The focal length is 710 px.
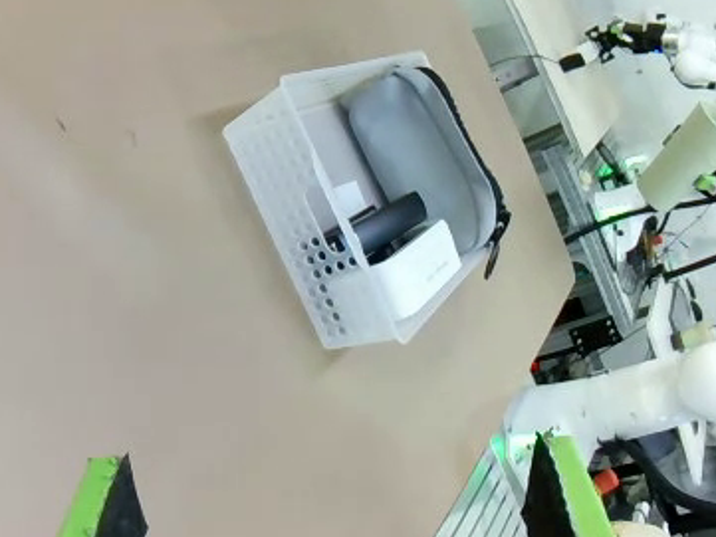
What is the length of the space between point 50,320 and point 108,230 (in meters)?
0.076

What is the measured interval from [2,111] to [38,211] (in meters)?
0.065

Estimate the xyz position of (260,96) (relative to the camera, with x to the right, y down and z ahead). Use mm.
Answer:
(-82, -149, 600)

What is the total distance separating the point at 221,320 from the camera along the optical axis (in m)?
0.483

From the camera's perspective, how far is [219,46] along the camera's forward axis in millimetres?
572

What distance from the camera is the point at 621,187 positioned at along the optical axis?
2044 mm

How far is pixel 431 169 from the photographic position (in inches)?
26.88

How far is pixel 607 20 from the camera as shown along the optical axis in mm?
3013

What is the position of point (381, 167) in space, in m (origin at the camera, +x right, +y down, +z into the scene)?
(0.024, -0.099, 0.696)

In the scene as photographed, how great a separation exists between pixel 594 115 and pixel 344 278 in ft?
5.878

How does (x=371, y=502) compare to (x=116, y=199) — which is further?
(x=371, y=502)

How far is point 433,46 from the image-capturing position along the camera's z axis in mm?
976

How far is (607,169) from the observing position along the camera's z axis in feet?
6.846

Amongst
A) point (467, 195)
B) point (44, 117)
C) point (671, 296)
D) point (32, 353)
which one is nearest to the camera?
point (32, 353)

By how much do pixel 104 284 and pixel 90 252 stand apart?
0.069ft

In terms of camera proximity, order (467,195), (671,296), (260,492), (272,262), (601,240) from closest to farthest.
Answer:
(260,492), (272,262), (467,195), (601,240), (671,296)

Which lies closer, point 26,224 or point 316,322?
point 26,224

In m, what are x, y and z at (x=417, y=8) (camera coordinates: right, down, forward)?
(0.090, -0.371, 0.979)

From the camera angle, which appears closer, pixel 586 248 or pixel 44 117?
pixel 44 117

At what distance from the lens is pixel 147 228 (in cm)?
45.0

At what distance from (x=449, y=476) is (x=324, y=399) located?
194 millimetres

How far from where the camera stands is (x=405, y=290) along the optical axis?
0.536 meters

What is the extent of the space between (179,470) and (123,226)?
0.514ft
